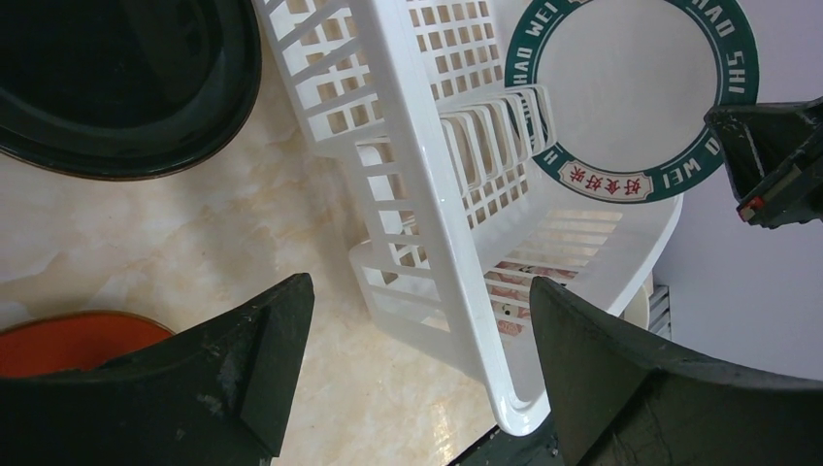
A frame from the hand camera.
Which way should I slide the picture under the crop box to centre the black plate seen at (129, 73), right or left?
right
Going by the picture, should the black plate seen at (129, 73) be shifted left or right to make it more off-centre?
left
